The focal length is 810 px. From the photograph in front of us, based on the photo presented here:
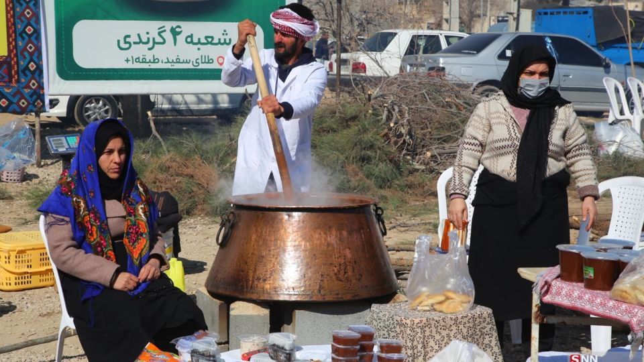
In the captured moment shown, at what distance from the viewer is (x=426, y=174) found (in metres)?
9.45

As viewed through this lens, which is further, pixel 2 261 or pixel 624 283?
pixel 2 261

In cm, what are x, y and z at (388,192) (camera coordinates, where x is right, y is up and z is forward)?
(73, -12, 900)

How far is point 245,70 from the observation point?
4586mm

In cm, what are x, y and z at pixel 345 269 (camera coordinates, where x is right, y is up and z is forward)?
(11, -41, 376)

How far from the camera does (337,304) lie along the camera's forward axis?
3869 millimetres

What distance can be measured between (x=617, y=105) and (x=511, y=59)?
28.2ft

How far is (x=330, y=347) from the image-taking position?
3207 mm

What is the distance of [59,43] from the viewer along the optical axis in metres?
9.97

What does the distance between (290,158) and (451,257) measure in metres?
1.35

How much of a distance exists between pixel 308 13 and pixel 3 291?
343 cm

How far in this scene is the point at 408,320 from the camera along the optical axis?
11.0 feet

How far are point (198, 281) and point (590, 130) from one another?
8007 millimetres

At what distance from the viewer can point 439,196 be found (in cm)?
494

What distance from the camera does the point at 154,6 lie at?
10547 mm

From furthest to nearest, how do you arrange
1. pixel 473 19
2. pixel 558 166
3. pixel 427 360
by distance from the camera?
pixel 473 19 → pixel 558 166 → pixel 427 360

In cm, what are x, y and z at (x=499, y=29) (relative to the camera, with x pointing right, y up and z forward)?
(600, 514, 2742)

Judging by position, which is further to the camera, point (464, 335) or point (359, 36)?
point (359, 36)

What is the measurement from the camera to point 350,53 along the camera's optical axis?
13086mm

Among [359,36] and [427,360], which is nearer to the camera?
[427,360]

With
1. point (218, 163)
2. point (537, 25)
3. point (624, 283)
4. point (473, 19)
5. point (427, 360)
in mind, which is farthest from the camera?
point (473, 19)

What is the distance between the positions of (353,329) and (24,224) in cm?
594

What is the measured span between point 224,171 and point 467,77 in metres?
5.74
